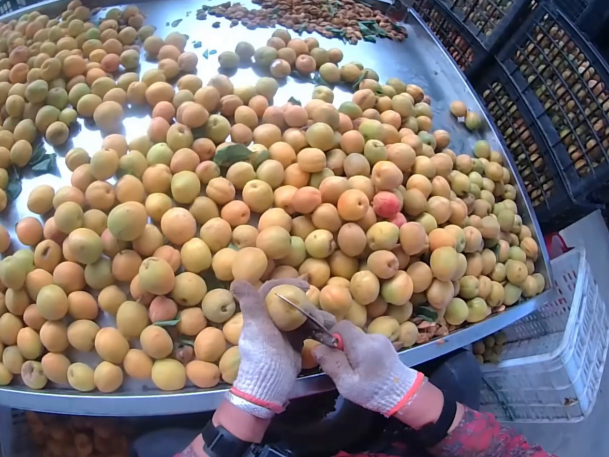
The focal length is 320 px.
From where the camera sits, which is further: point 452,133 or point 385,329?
point 452,133

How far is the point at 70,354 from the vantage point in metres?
0.336

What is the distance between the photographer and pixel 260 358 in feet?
0.944

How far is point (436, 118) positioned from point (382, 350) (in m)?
0.664

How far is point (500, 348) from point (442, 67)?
102.7 centimetres

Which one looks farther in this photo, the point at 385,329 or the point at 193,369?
the point at 385,329

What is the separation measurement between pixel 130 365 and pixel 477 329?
54.0 cm

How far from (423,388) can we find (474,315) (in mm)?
266

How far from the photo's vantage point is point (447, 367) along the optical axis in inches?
17.30

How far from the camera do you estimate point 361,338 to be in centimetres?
31.4

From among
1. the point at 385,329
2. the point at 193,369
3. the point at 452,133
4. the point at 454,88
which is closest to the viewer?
the point at 193,369

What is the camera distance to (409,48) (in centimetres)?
89.4

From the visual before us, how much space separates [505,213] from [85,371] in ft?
2.624

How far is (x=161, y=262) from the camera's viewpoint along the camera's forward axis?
0.355 meters

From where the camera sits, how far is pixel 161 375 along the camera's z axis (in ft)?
1.106

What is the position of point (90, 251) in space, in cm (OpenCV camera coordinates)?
(-27.0, 2.9, 33.7)

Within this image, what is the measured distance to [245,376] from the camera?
0.952ft

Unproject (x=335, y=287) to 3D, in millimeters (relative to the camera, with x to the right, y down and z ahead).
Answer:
(40, 76, 407)

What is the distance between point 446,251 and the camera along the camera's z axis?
44.0 cm

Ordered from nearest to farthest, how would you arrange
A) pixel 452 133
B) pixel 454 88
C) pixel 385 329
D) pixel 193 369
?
pixel 193 369 → pixel 385 329 → pixel 452 133 → pixel 454 88

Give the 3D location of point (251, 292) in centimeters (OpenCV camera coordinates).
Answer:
(-5.2, 6.4, 31.1)

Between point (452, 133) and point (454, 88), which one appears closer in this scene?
point (452, 133)

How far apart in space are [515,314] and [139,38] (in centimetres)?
103.9
